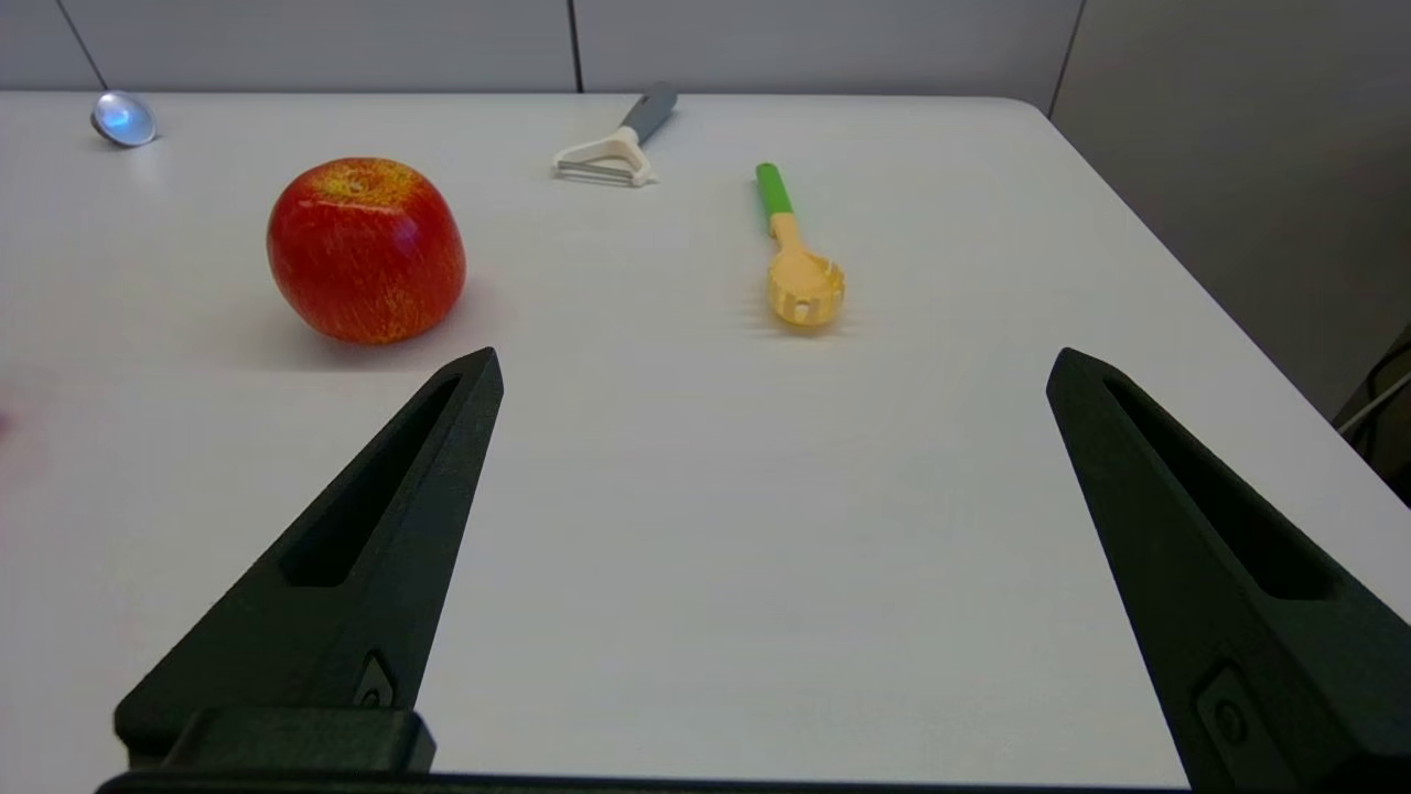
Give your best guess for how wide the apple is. Around 0.083 m
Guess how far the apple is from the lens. Around 0.311 m
